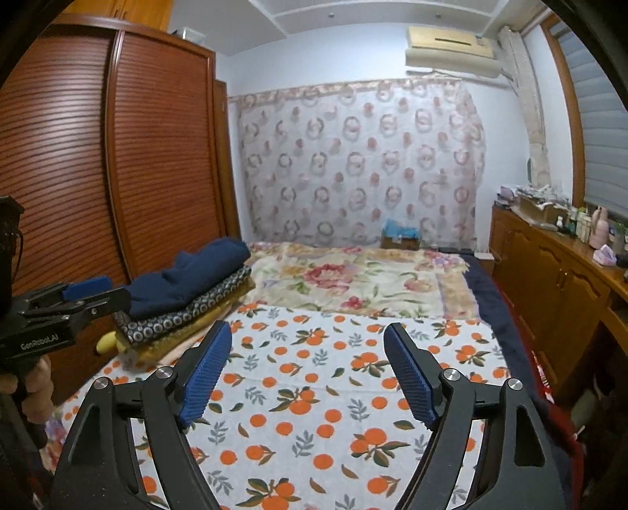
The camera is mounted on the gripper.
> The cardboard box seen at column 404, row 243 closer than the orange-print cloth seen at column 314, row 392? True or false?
false
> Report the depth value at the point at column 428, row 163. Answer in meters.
1.694 m
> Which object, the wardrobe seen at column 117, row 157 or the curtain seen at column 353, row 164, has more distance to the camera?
the curtain
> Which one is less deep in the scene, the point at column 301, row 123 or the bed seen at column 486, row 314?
the bed seen at column 486, row 314
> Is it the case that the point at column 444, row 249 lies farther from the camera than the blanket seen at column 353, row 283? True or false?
true
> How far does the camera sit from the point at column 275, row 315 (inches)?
18.5 in
